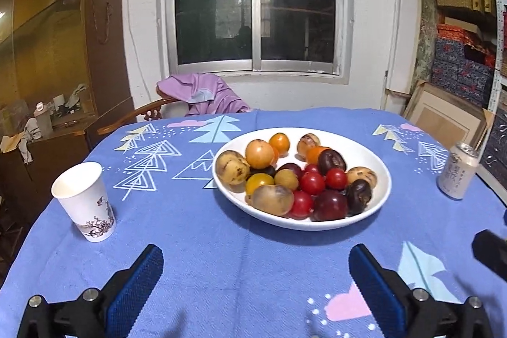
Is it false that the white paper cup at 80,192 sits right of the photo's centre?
yes

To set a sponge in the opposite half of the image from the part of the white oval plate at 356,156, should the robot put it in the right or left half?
left

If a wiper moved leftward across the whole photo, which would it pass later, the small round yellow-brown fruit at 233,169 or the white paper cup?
the white paper cup

